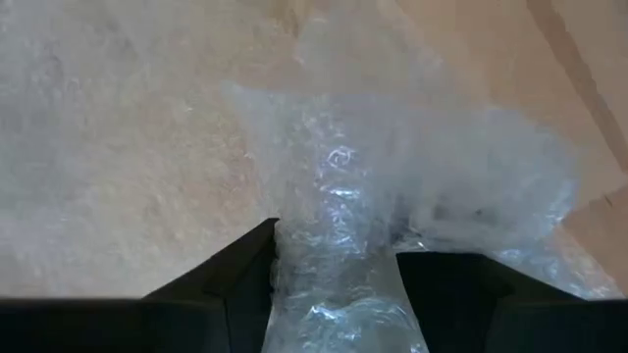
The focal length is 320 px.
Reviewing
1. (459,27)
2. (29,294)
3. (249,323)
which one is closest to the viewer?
(249,323)

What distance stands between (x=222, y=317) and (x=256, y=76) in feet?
0.58

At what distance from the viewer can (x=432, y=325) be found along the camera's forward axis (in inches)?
3.18

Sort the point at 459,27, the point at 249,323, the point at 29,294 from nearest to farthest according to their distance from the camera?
the point at 249,323
the point at 459,27
the point at 29,294

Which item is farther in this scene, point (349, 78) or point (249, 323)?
point (349, 78)

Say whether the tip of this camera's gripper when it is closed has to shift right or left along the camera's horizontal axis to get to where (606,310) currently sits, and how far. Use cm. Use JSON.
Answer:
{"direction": "right", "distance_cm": 2.6}

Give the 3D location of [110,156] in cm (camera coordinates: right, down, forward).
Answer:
(-14.0, -1.4, 21.8)

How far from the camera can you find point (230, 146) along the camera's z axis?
20.9 cm

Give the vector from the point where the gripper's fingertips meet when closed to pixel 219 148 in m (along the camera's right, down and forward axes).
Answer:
(-0.072, -0.037, 0.100)

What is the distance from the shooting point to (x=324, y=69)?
0.651ft

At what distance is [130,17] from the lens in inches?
8.24

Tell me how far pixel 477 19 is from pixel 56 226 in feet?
1.03

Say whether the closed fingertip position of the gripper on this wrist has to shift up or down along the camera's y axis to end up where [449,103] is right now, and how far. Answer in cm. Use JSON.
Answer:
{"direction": "up", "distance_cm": 6.3}

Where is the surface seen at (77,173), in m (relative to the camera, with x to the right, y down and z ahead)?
(-0.166, -0.003, 0.222)

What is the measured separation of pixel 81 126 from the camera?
0.22 meters

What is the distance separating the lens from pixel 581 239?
0.19m

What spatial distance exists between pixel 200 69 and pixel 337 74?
0.09 metres

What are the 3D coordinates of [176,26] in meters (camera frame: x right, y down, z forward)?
(-0.090, -0.098, 0.207)

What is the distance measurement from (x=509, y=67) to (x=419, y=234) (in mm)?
156

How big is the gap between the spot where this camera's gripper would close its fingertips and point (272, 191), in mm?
102

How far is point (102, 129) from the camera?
21.7 cm

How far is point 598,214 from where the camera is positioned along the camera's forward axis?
0.19 metres

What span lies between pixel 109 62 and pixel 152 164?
2.95 inches

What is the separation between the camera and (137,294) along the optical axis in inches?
8.78

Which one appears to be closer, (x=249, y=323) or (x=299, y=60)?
(x=249, y=323)

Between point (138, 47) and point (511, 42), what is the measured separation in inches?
9.29
